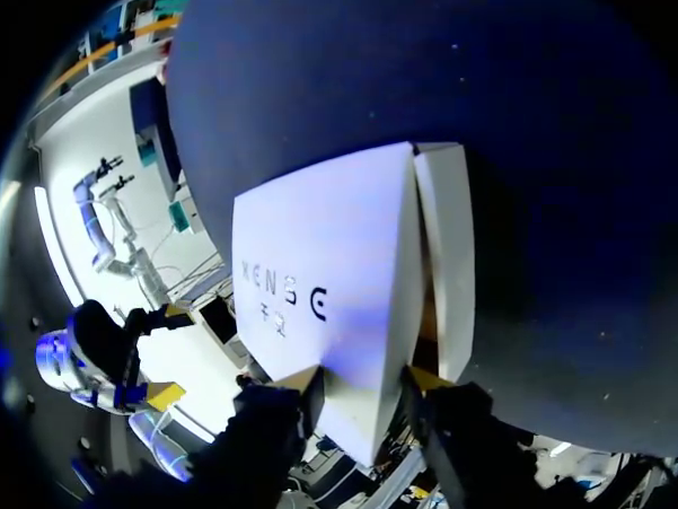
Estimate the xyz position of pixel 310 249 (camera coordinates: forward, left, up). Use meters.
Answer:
(0.120, 0.014, 0.002)

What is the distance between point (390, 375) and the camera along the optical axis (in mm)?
93

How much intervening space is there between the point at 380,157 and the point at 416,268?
4.5cm

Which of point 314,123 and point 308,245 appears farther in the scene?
point 314,123

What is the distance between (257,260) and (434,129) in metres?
0.149

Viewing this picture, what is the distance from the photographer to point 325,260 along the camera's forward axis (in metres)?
0.110

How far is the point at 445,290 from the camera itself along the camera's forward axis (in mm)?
86

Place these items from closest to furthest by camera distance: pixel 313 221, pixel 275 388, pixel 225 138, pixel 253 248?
pixel 275 388 < pixel 313 221 < pixel 253 248 < pixel 225 138

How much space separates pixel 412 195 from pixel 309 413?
0.315 feet

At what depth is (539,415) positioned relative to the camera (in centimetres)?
10.5

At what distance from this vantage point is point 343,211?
0.099 m

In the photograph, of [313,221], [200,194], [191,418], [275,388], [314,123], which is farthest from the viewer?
[191,418]

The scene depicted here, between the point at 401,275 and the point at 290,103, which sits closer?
the point at 401,275

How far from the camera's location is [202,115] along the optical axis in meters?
0.286

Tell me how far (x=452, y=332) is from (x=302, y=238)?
0.089 metres

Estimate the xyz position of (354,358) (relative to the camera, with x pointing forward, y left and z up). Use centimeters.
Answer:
(10.1, -0.7, -4.7)

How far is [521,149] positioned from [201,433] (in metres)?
4.600

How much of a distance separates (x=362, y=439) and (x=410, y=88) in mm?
185

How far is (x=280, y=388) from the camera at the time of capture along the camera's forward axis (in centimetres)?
8.2

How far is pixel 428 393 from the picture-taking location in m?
0.072

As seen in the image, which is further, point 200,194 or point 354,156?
point 200,194

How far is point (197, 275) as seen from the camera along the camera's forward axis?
189.9 centimetres

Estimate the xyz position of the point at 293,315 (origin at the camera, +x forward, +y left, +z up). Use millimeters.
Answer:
(136, 27, -36)
